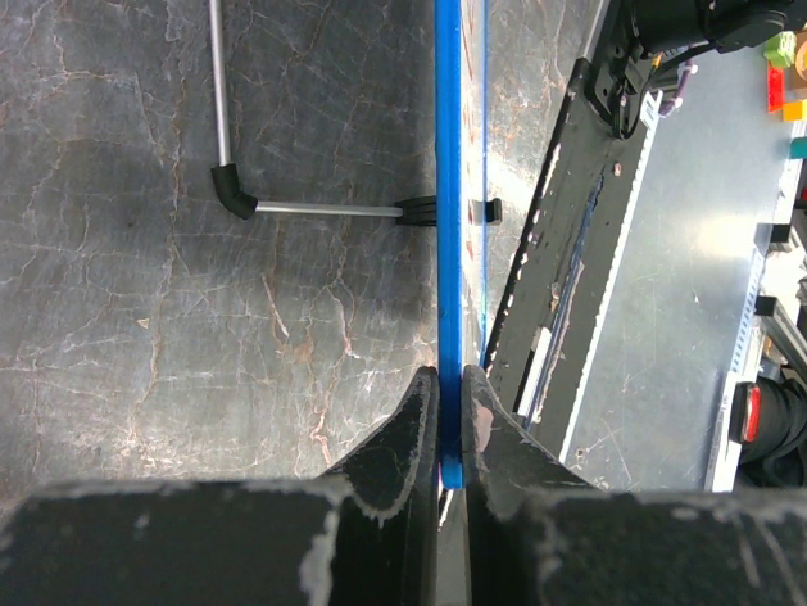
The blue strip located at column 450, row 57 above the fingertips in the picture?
Yes.
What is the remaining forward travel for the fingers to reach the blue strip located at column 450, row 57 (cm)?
Something like 3.7 centimeters.
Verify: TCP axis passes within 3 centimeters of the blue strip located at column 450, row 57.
no
